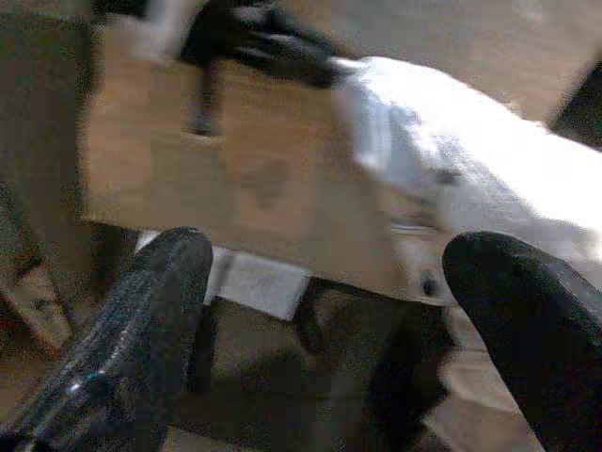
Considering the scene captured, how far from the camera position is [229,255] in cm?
34.5

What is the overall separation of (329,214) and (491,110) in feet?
0.477

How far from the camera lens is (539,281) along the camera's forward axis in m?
0.069

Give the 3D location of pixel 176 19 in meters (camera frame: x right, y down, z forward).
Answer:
(-0.057, -0.092, 0.173)

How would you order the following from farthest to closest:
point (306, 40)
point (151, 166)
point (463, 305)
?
point (151, 166) > point (306, 40) > point (463, 305)

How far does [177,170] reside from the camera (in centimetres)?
30.3

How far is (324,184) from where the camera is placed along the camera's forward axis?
0.303 metres

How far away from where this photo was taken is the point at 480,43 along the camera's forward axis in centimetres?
22.4

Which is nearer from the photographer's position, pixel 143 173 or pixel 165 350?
pixel 165 350

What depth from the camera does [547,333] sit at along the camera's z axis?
0.225 ft

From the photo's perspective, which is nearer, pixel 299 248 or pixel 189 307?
pixel 189 307

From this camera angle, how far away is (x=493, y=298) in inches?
3.27

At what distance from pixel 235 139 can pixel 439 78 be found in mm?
145

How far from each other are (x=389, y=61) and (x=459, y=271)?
169mm

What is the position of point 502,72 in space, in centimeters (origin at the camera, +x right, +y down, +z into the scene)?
(12.3, -9.1, 23.1)

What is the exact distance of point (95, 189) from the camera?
323 mm

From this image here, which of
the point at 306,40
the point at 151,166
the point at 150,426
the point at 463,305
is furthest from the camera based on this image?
the point at 151,166

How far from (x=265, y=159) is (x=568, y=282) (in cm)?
24.5

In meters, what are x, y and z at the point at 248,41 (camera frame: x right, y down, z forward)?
(-0.028, -0.096, 0.204)

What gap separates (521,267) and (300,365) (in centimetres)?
88.7

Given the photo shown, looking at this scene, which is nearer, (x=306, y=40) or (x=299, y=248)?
(x=306, y=40)

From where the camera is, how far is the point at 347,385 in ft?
2.936
